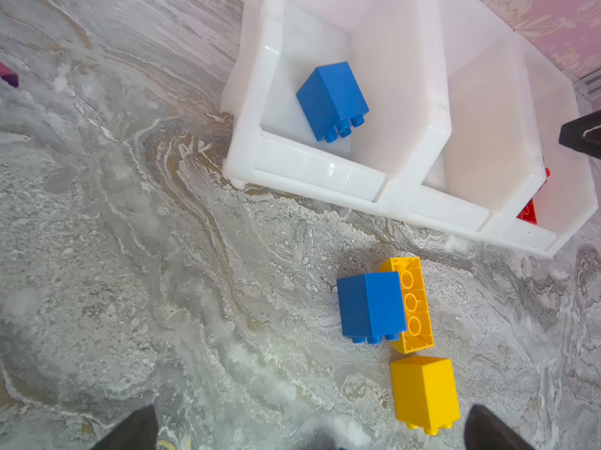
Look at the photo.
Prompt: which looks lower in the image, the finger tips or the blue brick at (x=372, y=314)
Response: The finger tips

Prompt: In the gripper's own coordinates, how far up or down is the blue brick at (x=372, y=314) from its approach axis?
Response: Down: 1.7 in

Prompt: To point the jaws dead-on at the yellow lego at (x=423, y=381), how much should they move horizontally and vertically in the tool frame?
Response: Right: 3.0 in / down: 3.5 in

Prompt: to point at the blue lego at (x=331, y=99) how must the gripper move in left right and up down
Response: Right: 0.6 in / up: 2.8 in

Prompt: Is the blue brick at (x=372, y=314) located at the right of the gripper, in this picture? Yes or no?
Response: Yes

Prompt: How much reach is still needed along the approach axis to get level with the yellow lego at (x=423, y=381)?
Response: Around 3.6 in

